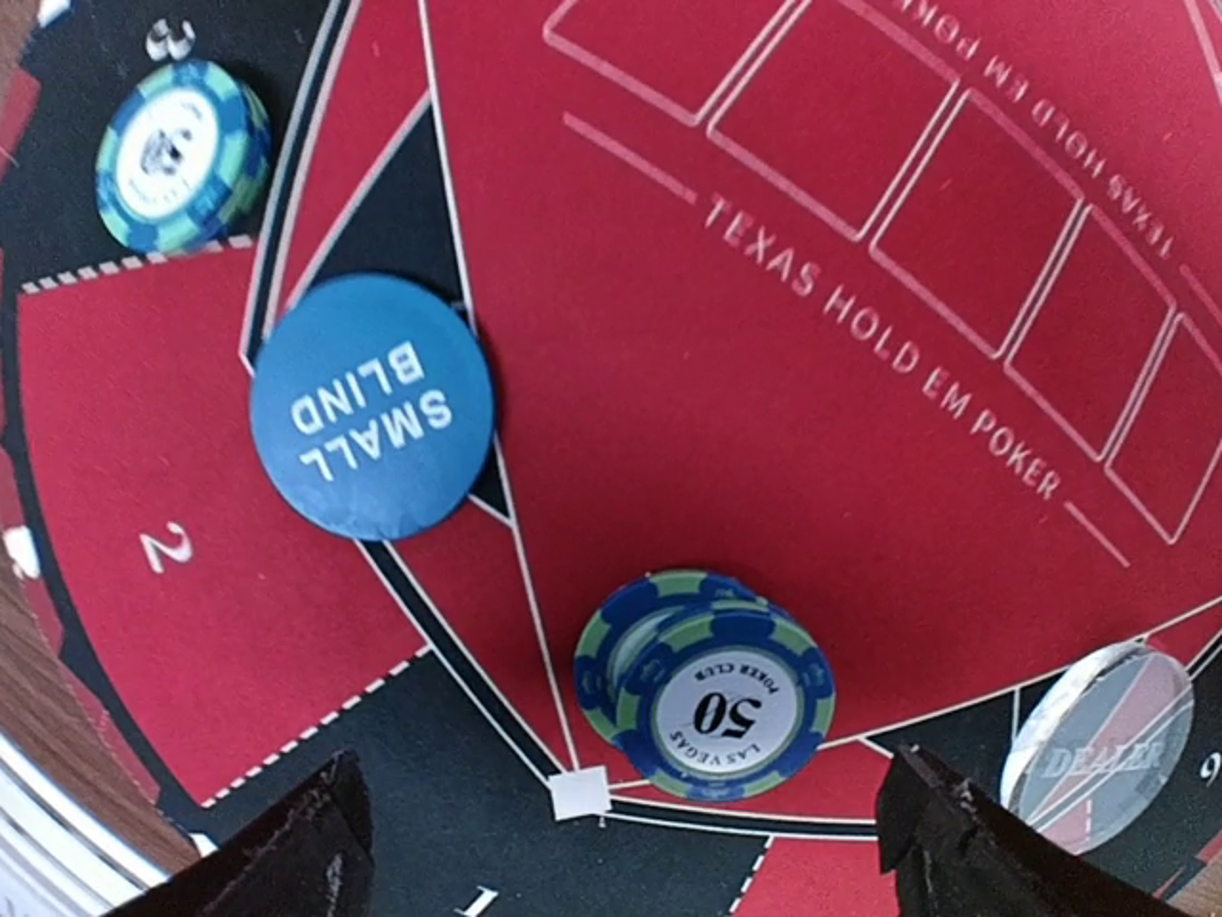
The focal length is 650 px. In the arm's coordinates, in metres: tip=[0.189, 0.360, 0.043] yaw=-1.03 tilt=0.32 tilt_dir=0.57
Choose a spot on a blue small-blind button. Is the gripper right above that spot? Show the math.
Blue small-blind button: pixel (371, 404)
Where the gripper would land: (631, 749)
Gap right in the picture ≈ -0.045 m
Gap up in the picture ≈ 0.062 m
Picture right, in the arm's axes = (cos(yaw), sin(yaw)) = (cos(-1.03), sin(-1.03)) = (0.515, -0.857)
Picture up, in the arm's axes = (-sin(yaw), cos(yaw)) = (0.857, 0.515)
Move = gap right × picture right + gap up × picture up = -0.045 × (0.515, -0.857) + 0.062 × (0.857, 0.515) = (0.030, 0.070) m
New position = tip + move = (0.189, 0.360) + (0.030, 0.070) = (0.219, 0.430) m
Length of the move = √(0.030² + 0.070²) = 0.076 m
Lined up (within 0.02 m)? 0.076 ≥ 0.02, so no
